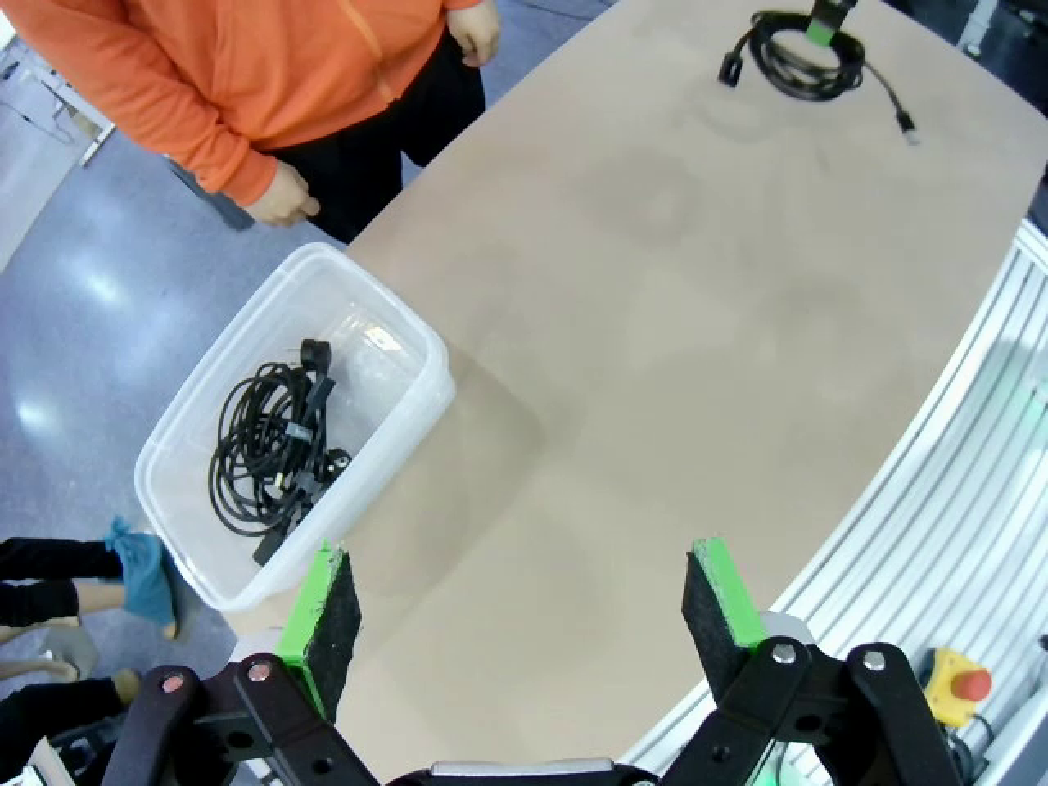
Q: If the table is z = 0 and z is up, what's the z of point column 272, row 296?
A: ~10.8 centimeters
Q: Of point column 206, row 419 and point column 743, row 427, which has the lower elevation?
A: point column 743, row 427
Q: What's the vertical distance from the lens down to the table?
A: ~55.4 centimeters
